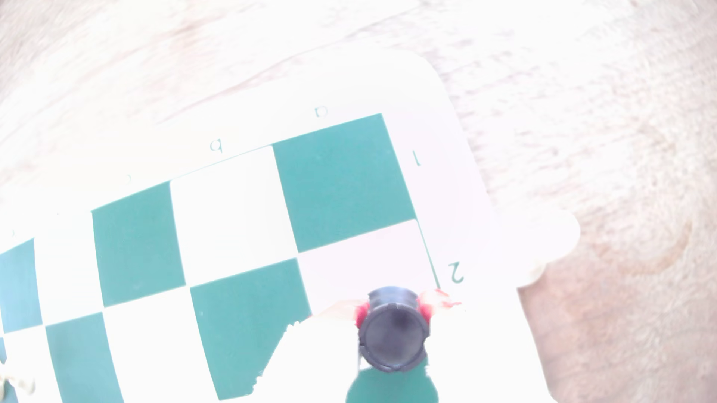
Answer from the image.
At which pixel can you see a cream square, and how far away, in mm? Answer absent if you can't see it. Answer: (369, 259), 135 mm
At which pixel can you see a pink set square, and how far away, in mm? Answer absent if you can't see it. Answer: absent
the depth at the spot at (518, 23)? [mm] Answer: roughly 160 mm
